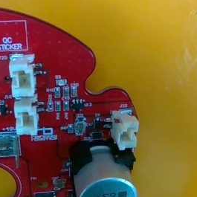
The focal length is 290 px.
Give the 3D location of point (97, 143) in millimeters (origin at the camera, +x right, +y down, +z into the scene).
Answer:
(0, 14, 91)

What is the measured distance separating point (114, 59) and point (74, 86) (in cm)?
1.5

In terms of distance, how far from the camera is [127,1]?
0.276 feet

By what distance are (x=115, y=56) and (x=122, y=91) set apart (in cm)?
1.1

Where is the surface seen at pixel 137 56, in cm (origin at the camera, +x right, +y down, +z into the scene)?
(1.1, -1.2, 8.9)

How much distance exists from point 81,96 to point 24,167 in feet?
0.10

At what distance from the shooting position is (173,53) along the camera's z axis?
9.2cm

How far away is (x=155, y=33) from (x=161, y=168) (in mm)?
46

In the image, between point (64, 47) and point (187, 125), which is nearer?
point (64, 47)

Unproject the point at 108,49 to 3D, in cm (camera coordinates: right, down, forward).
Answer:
(0.3, -1.4, 8.7)

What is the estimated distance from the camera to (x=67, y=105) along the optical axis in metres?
0.09

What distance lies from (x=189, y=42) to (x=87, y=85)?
3.3 centimetres

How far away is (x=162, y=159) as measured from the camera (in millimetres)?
102

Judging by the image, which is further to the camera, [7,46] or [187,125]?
[187,125]

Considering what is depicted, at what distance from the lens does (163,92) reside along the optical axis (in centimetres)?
9.5

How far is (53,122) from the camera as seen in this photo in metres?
0.09

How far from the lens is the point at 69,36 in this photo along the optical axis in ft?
0.26

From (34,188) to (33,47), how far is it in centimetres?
4.6

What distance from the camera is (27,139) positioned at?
0.09 m

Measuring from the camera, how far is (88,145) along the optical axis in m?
0.09
